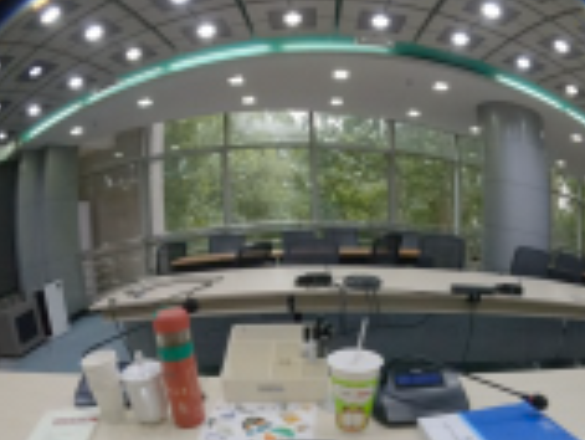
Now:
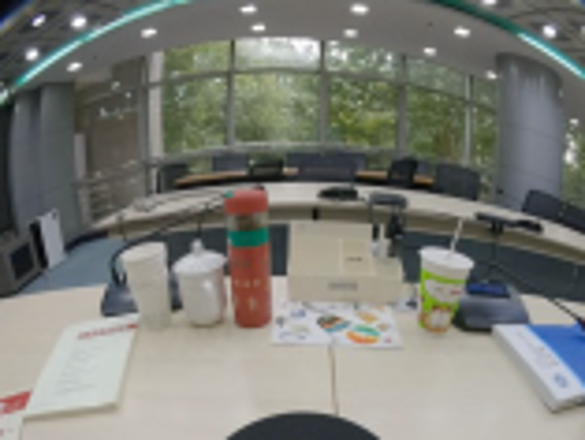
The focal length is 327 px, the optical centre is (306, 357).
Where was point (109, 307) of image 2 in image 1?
[81, 397]
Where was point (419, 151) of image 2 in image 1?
[415, 219]
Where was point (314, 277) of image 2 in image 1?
[245, 381]
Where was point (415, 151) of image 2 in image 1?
[411, 219]
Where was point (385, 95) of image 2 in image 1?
[379, 164]
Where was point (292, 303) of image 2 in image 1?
[226, 405]
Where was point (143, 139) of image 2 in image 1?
[144, 215]
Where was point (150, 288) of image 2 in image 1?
[105, 390]
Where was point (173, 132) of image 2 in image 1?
[177, 206]
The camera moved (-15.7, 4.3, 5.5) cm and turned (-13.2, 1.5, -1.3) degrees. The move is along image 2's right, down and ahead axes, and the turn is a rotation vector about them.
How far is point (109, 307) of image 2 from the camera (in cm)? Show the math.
In image 1: (81, 397)
Lens distortion: too large to triangulate
Depth ≈ 58.1 cm
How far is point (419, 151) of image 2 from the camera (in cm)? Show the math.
In image 1: (415, 219)
Lens distortion: too large to triangulate
Depth ≈ 432.3 cm
